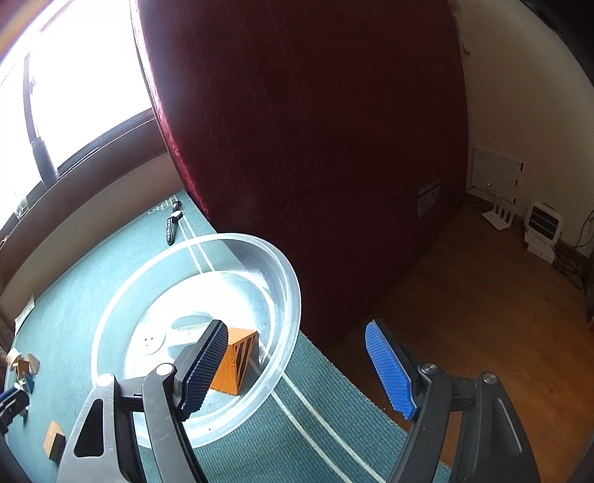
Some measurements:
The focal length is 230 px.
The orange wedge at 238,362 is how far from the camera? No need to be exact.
Roughly 15 cm.
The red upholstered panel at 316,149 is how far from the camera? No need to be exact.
Roughly 49 cm.
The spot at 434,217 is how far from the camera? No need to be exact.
Roughly 104 cm.
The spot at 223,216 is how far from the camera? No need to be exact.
Roughly 44 cm.
